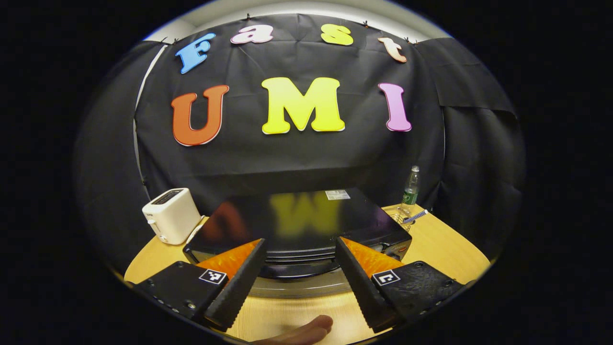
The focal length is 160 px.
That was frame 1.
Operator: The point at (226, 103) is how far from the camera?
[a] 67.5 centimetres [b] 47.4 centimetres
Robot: [b]
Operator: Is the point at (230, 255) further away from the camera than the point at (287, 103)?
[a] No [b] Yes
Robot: [a]
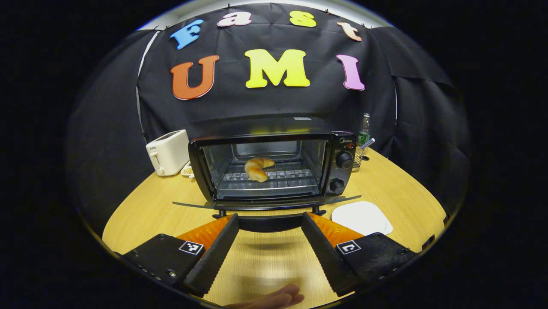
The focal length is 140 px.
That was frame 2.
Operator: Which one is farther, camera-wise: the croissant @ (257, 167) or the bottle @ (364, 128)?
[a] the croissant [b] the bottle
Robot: [b]
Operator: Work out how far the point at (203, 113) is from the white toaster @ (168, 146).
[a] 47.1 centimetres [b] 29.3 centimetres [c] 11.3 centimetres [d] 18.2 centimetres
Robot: [b]
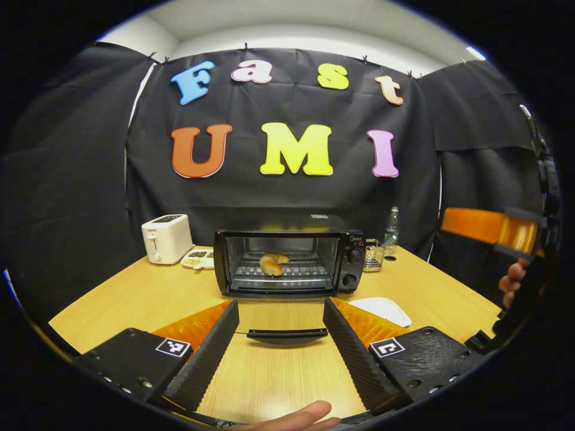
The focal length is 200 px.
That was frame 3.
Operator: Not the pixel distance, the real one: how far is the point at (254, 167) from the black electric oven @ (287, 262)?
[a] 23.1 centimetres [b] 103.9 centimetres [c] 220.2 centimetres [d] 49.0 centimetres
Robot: [d]
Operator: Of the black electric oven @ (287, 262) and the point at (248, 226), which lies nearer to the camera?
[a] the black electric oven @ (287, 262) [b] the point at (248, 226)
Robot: [b]
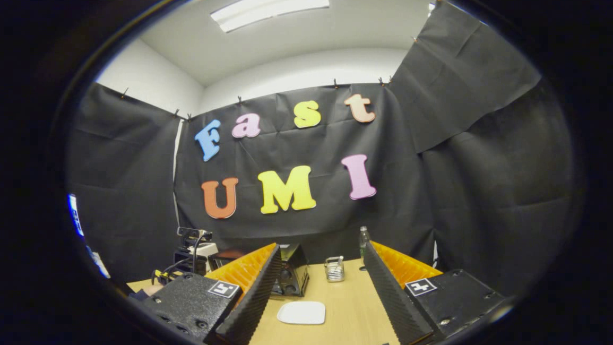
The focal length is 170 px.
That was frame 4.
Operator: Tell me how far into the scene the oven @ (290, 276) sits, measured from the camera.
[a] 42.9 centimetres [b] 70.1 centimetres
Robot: [a]
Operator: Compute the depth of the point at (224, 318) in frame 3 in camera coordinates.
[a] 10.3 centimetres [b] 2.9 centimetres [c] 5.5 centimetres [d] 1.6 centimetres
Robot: [a]
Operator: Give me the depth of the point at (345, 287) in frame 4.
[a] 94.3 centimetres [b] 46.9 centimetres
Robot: [b]
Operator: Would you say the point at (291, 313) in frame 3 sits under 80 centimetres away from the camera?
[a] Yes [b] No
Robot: [a]
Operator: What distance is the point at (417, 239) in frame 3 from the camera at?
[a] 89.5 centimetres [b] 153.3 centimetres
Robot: [a]
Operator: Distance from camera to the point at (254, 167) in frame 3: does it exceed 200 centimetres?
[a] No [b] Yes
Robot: [a]
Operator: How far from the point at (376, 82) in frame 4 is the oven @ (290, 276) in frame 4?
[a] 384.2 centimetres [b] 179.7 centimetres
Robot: [b]
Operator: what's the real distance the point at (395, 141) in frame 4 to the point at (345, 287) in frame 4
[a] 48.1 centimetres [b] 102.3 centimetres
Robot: [b]
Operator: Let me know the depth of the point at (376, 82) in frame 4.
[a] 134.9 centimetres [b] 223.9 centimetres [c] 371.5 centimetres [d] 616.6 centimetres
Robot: [a]
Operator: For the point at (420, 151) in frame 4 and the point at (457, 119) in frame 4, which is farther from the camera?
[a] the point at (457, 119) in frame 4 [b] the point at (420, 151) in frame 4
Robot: [b]
